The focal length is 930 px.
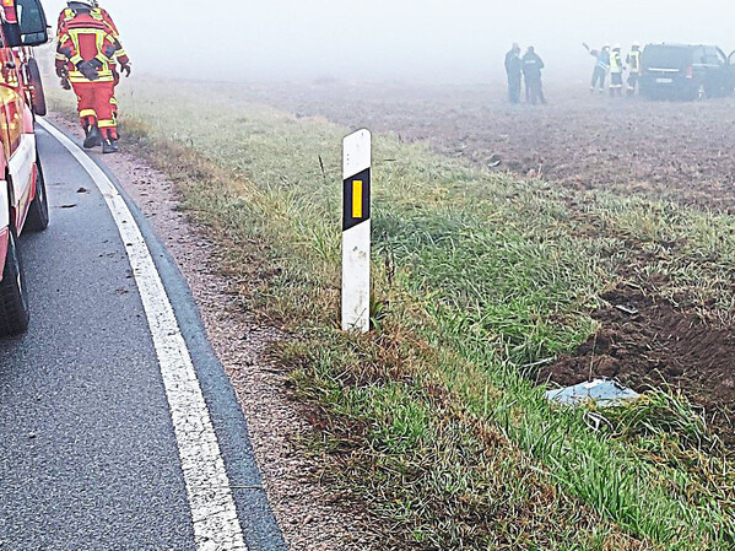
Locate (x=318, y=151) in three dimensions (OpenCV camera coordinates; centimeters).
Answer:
(-69, -176, 1325)

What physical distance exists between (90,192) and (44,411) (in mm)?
5471

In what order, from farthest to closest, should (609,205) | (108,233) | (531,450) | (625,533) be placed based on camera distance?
(609,205)
(108,233)
(531,450)
(625,533)

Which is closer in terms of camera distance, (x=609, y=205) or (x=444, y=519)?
(x=444, y=519)

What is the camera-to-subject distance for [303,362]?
15.1ft

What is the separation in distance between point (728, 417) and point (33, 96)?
423 inches

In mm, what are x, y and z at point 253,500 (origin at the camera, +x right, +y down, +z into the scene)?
(-414, 817, 3406)

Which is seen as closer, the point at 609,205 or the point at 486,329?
the point at 486,329

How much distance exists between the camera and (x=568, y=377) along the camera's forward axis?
17.7 feet

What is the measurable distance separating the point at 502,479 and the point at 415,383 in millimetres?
1005

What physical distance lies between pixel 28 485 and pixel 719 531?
2593 millimetres

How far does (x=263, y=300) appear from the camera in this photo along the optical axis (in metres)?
5.58

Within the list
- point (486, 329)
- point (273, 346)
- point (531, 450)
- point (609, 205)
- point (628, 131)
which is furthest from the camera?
point (628, 131)

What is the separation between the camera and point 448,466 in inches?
136

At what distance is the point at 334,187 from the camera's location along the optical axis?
10.4 m

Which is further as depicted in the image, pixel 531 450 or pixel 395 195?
pixel 395 195

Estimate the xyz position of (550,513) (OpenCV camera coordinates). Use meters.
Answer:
(0.63, 0.82, 3.18)

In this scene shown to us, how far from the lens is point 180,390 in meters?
4.39

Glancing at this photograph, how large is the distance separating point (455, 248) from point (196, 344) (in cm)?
326

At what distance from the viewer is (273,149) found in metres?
13.4

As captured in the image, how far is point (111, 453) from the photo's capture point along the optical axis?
12.5 feet

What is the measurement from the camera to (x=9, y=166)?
5.43m

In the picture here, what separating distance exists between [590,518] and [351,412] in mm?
1196
